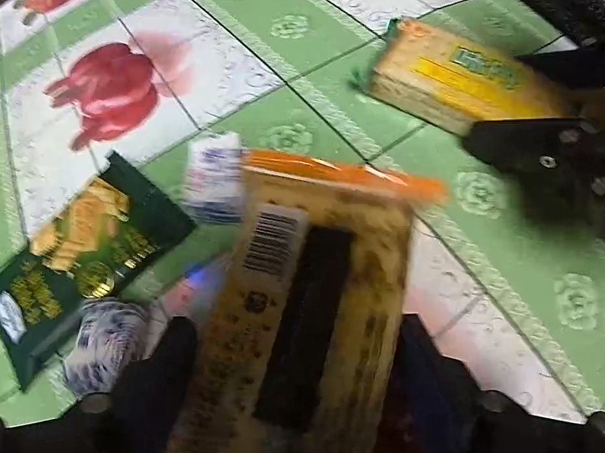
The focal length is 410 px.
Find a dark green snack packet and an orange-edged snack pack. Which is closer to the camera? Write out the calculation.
Dark green snack packet: pixel (85, 261), depth ≈ 13.4 cm
Orange-edged snack pack: pixel (307, 346), depth ≈ 10.4 cm
Compare the depths: 10.4 < 13.4
Closer to the camera: orange-edged snack pack
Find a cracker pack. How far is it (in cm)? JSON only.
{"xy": [445, 78], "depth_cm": 15.3}
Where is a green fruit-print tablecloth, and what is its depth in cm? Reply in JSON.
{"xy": [248, 6], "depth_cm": 21.8}
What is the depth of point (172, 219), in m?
0.141
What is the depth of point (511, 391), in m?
0.110
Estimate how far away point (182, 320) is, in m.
0.109
